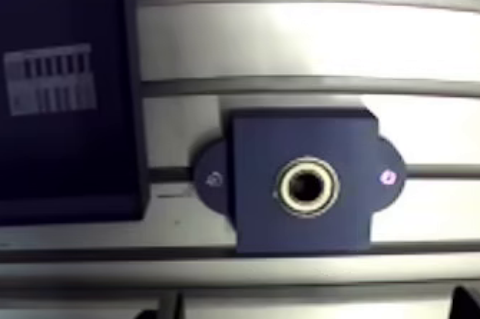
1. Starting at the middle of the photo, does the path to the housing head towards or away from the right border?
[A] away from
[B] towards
[B]
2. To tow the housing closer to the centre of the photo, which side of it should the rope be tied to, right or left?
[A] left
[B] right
[A]
